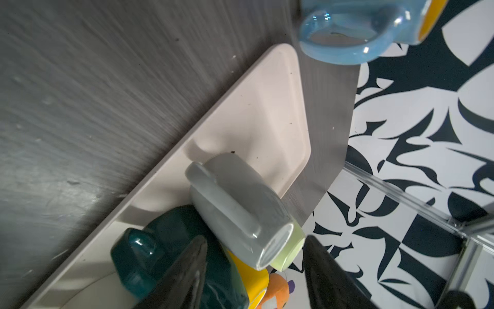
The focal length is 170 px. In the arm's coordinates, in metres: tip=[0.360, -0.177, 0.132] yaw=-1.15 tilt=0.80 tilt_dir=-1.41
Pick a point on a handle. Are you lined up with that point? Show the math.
Handle: at (199, 176)
Spot straight below the gripper: (168, 154)
Error right in the image: about 0.012 m
Error up in the image: about -0.014 m
Image right, in the arm's axes = (cos(yaw), sin(yaw)) = (cos(-1.15), sin(-1.15)) = (0.408, -0.913)
Image up, in the arm's axes = (-sin(yaw), cos(yaw)) = (0.913, 0.408)
Move = error right * image right + error up * image up = 0.012 * (0.408, -0.913) + (-0.014) * (0.913, 0.408) = (-0.008, -0.017) m
Target = tip + move = (0.360, -0.177) + (-0.008, -0.017) = (0.352, -0.194) m
Length of the move = sqrt((-0.008)^2 + (-0.017)^2) = 0.019 m
Lined up (within 0.02 m)? 0.019 < 0.02, so yes
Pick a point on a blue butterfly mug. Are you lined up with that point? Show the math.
Blue butterfly mug: at (349, 30)
Spot straight below the gripper: (168, 154)
Error right in the image: about 0.163 m
Error up in the image: about 0.082 m
Image right, in the arm's axes = (cos(yaw), sin(yaw)) = (cos(-1.15), sin(-1.15)) = (0.408, -0.913)
Image up, in the arm's axes = (-sin(yaw), cos(yaw)) = (0.913, 0.408)
Move = error right * image right + error up * image up = 0.163 * (0.408, -0.913) + 0.082 * (0.913, 0.408) = (0.141, -0.115) m
Target = tip + move = (0.360, -0.177) + (0.141, -0.115) = (0.501, -0.292) m
Length of the move = sqrt(0.141^2 + (-0.115)^2) = 0.182 m
Lined up (within 0.02 m)? 0.182 >= 0.02, so no
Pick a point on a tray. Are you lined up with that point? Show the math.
Tray: at (254, 123)
Spot straight below the gripper: (168, 154)
Error right in the image: about 0.107 m
Error up in the image: about -0.013 m (measured in the arm's xy plane; from this camera angle, the point appears above the landing spot)
Image right, in the arm's axes = (cos(yaw), sin(yaw)) = (cos(-1.15), sin(-1.15)) = (0.408, -0.913)
Image up, in the arm's axes = (-sin(yaw), cos(yaw)) = (0.913, 0.408)
Move = error right * image right + error up * image up = 0.107 * (0.408, -0.913) + (-0.013) * (0.913, 0.408) = (0.032, -0.103) m
Target = tip + move = (0.360, -0.177) + (0.032, -0.103) = (0.392, -0.280) m
Length of the move = sqrt(0.032^2 + (-0.103)^2) = 0.108 m
Lined up (within 0.02 m)? 0.108 >= 0.02, so no
